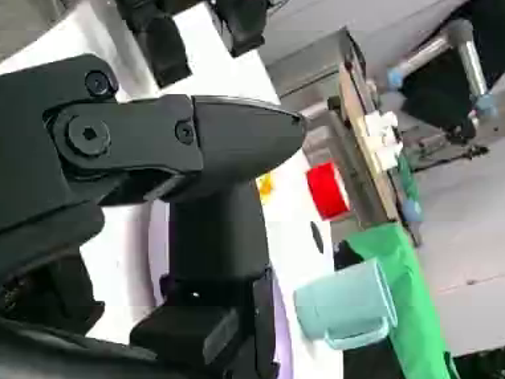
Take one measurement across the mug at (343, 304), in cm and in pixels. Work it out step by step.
Actual size ≈ 9.0 cm
Edge pixels: (332, 271), (358, 347)
Size in pixels = sqrt((358 - 332)^2 + (347 - 271)^2) = 80 px
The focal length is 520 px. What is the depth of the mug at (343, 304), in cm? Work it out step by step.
Distance = focal length * actual size / size in pixels = 520 * 9.0 / 80 = 58.5 cm
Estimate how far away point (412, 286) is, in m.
1.06
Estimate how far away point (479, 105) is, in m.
2.28
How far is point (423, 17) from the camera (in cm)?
258.4
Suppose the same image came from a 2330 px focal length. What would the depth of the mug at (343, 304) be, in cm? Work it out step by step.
Distance = focal length * actual size / size in pixels = 2330 * 9.0 / 80 = 262.1 cm
